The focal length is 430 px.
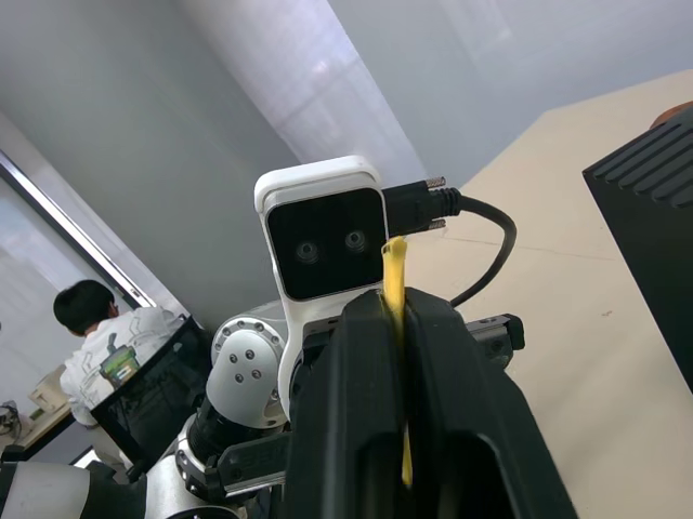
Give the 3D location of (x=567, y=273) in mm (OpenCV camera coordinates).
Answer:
(204, 13, 393)

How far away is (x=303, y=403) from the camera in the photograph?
6.6 cm

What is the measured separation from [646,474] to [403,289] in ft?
0.763

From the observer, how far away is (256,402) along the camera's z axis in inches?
9.64

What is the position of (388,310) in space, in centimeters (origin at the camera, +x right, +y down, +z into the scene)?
(0.8, 1.0, 8.1)

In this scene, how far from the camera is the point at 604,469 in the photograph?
0.790 feet

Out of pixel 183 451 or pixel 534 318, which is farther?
pixel 534 318

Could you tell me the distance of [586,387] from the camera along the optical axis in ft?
0.946

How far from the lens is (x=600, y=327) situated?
0.321 metres

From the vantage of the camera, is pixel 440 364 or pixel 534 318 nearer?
pixel 440 364

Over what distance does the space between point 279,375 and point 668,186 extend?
16.5 cm

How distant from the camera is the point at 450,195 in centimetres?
16.7

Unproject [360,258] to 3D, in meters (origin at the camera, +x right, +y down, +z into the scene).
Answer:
(0.005, 0.000, 0.156)

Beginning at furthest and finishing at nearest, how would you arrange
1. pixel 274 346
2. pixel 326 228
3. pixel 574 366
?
pixel 574 366, pixel 274 346, pixel 326 228

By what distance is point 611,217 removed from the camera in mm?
183

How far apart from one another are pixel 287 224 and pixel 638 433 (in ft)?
0.794

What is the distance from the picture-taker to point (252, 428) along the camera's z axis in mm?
255

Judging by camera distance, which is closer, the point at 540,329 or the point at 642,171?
the point at 642,171

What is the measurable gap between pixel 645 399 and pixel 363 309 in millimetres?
262

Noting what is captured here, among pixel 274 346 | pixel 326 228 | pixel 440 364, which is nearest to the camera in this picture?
pixel 440 364

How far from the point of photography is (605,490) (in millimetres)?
233

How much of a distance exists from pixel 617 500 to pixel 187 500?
251 mm
